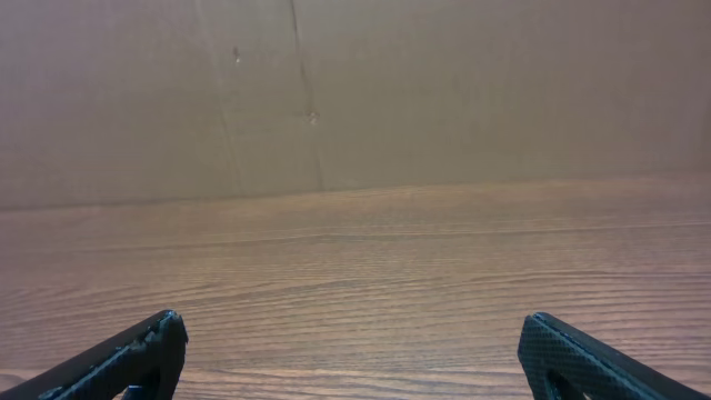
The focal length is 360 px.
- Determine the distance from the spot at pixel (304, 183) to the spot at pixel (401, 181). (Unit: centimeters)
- Around 17.1 cm.
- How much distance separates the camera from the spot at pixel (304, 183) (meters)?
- Somewhere near 0.644 m.
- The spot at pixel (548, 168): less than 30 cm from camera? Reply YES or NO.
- NO
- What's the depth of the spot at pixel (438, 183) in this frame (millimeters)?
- It's 622 mm away.
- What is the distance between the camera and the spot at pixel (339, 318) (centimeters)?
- It's 35.8 cm away.
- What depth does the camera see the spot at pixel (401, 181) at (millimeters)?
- 626 mm.
